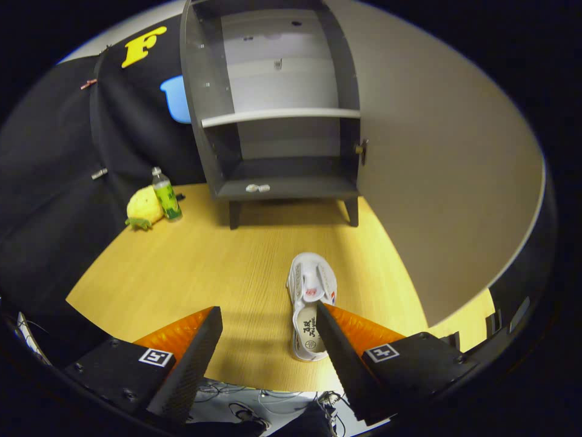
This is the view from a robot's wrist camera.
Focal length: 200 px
How much farther into the scene does the green bottle at (166, 195) lie than the point at (395, 107)? (Unit: cm) Tell me briefly.
Looks like 32.6 centimeters.

How much farther into the scene does the shoe cabinet at (276, 103) lie than the point at (379, 159)? (Unit: cm) Tell me briefly.
Looks like 25.6 centimeters.

How much farther into the scene does the bench at (191, 267) lie than the point at (370, 169)? (Unit: cm) Tell me briefly.
Looks like 7.9 centimeters.

How much farther into the scene does the yellow plush toy at (143, 208) lie than the point at (135, 346)? (Unit: cm) Tell me briefly.
Looks like 47.9 centimeters.

How far is it from the shoe cabinet at (276, 103) over to the yellow plush toy at (143, 208)? (Unit: cm) Tell me briefly.
Around 59.2 centimeters.

Find the distance between the point at (173, 328) and the camera. (Unit: cm) Answer in a sentence.
The depth is 8.8 centimeters.

distance from camera to the point at (344, 325)? (Unit: cm) Tell me briefly.
10.5 centimeters, roughly.

Estimate the distance between the camera and the point at (374, 223). (Unit: cm) Answer in a sentence.
The depth is 51.9 centimeters.

